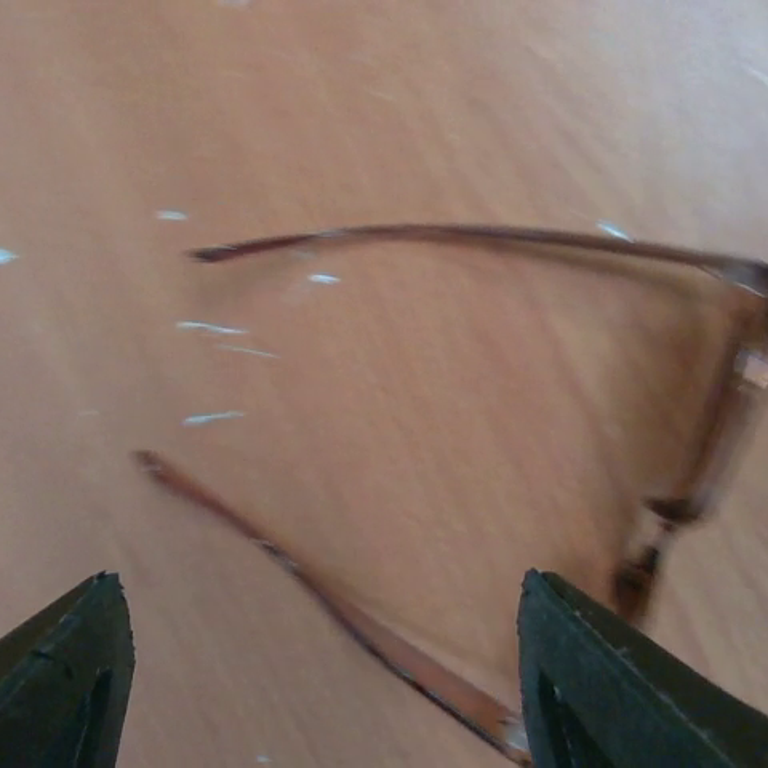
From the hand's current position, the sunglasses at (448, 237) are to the right.
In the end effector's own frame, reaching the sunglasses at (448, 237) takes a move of 0.036 m to the right, 0.035 m up and 0.111 m forward.
